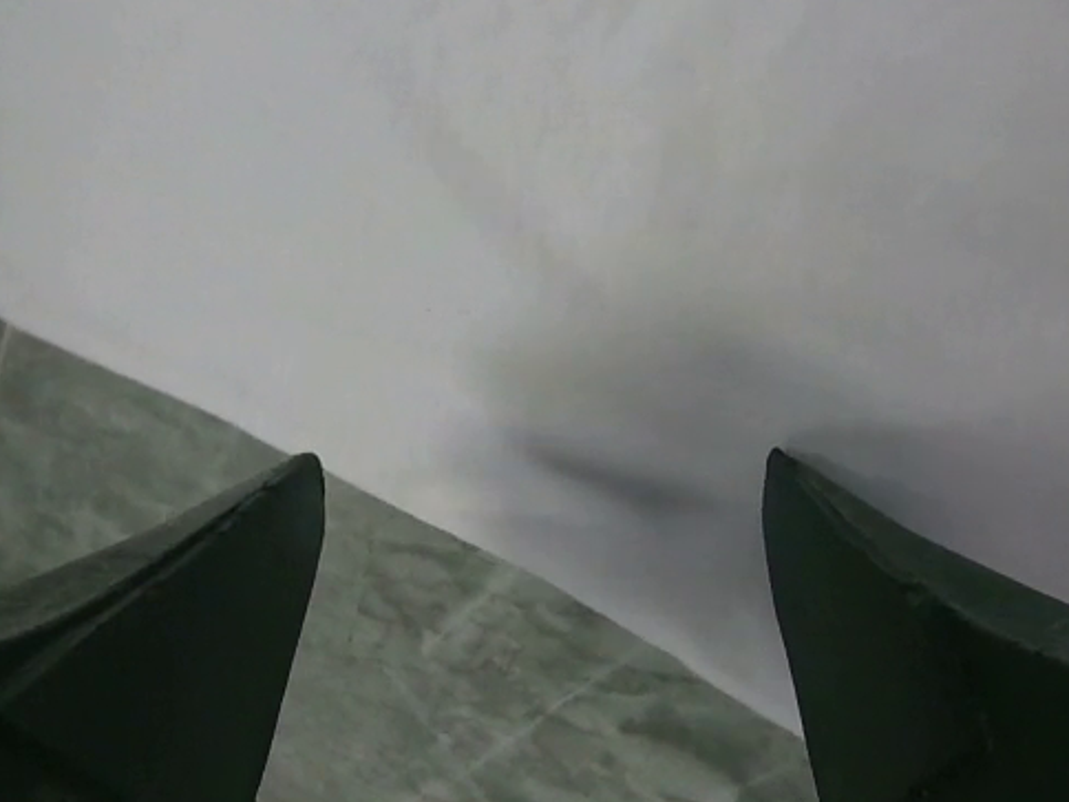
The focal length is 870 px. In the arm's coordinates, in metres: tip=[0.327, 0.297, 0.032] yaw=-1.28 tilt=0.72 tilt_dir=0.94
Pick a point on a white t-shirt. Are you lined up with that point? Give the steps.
White t-shirt: pixel (537, 180)
Going straight down, the gripper lands at: (595, 435)
Gap right in the image ~ -0.011 m
Gap up in the image ~ 0.048 m
Image right, in the arm's axes = (cos(yaw), sin(yaw)) = (cos(-1.28), sin(-1.28)) = (0.287, -0.958)
Image up, in the arm's axes = (-sin(yaw), cos(yaw)) = (0.958, 0.287)
Move = gap right * image right + gap up * image up = -0.011 * (0.287, -0.958) + 0.048 * (0.958, 0.287) = (0.043, 0.024) m
New position = tip + move = (0.327, 0.297) + (0.043, 0.024) = (0.370, 0.321) m
Length of the move = sqrt(0.043**2 + 0.024**2) = 0.049 m
Lined up (within 0.02 m)? 0.049 >= 0.02, so no
